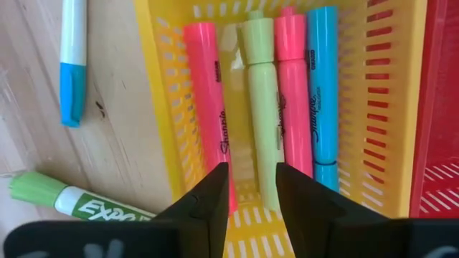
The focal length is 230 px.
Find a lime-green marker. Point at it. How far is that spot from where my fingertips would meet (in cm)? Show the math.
Where the fingertips would meet: pixel (252, 169), depth ≈ 10.9 cm
Lime-green marker: pixel (259, 26), depth ≈ 12.2 cm
Forward = object depth - fingertip depth = 12.2 - 10.9 = 1.3 cm
Right of the fingertips ≈ 0.5 cm
Down from the fingertips ≈ -7.3 cm
Straight-line distance = sqrt(forward^2 + right^2 + down^2) = sqrt(1.3^2 + 0.5^2 + (-7.3)^2) = 7.4 cm
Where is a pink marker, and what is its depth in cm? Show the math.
Pixel: (198, 31)
Edges: (198, 120), (225, 116)
Apparent size = sqrt((225 - 198)^2 + (120 - 116)^2) = 27 px
Real size ≈ 1.5 cm
Depth = focal length * real size / apparent size = 230 * 1.5 / 27 = 12.8 cm
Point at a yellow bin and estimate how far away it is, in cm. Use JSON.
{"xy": [381, 24], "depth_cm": 10.9}
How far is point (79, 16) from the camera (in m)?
0.126
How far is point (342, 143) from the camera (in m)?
0.153
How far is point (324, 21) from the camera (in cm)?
12.3
